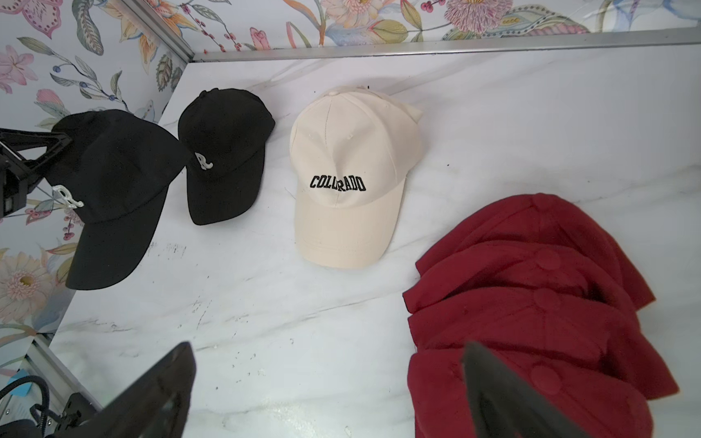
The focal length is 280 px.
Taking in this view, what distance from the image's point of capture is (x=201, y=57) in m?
0.705

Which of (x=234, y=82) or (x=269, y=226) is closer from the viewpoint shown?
(x=269, y=226)

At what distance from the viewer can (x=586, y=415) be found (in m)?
0.197

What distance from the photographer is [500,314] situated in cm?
23.2

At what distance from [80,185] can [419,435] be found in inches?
18.51

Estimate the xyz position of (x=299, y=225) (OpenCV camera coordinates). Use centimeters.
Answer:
(-8.2, 0.8, 42.8)

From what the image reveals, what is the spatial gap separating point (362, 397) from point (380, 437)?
0.040 meters

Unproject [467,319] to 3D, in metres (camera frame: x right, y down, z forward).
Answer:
(0.100, 0.080, 0.253)

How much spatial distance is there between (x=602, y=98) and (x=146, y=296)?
2.523 ft

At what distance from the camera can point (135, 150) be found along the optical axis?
326mm

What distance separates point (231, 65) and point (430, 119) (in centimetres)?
49.8

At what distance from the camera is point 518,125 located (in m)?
0.385

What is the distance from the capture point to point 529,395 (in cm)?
7.5

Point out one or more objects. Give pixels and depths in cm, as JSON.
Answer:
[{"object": "black cap", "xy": [114, 191], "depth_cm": 31.7}]

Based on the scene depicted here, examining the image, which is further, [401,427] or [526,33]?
[526,33]

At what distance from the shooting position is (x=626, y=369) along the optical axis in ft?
0.771

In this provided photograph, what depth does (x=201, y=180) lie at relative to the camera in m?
0.496

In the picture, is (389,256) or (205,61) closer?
(389,256)
